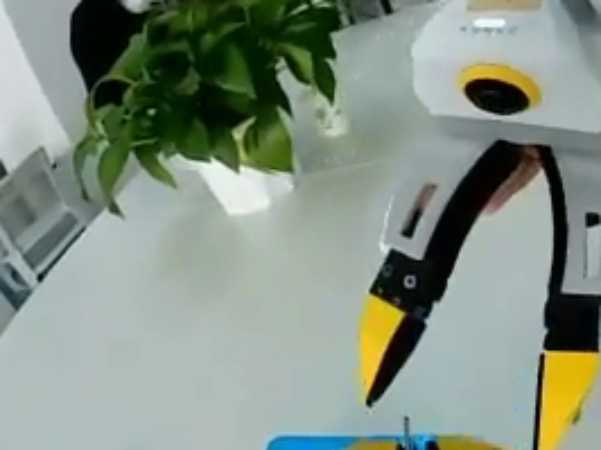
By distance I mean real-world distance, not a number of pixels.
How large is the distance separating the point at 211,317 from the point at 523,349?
331mm

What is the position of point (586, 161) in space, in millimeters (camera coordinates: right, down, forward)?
(109, -25, 160)

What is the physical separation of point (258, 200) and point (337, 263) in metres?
0.219

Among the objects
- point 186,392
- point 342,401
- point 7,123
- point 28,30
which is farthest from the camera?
point 7,123

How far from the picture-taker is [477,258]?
0.397 metres

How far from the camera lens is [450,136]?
0.199m

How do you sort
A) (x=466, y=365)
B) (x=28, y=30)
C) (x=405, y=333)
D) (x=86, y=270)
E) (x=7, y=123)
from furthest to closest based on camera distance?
(x=7, y=123) → (x=28, y=30) → (x=86, y=270) → (x=466, y=365) → (x=405, y=333)

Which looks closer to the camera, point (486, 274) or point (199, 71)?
point (486, 274)

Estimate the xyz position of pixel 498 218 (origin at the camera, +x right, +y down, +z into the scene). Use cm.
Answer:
(18.8, -0.7, 43.0)

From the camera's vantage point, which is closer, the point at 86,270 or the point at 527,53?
the point at 527,53

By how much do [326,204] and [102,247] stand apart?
0.507 metres

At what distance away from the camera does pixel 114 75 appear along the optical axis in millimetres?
592

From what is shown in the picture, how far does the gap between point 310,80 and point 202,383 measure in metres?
0.359

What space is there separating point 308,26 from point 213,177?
24.8 centimetres

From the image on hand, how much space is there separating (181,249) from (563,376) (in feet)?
1.994

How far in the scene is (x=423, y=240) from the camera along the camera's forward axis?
7.80 inches

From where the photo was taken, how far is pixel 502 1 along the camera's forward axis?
12.6 centimetres

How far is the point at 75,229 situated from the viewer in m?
2.309

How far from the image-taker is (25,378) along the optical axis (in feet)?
1.989

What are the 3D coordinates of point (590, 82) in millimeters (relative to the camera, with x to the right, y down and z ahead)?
(90, -47, 127)

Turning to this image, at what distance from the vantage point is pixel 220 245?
0.648m

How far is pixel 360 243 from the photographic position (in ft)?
1.640

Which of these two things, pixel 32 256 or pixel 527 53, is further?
pixel 32 256
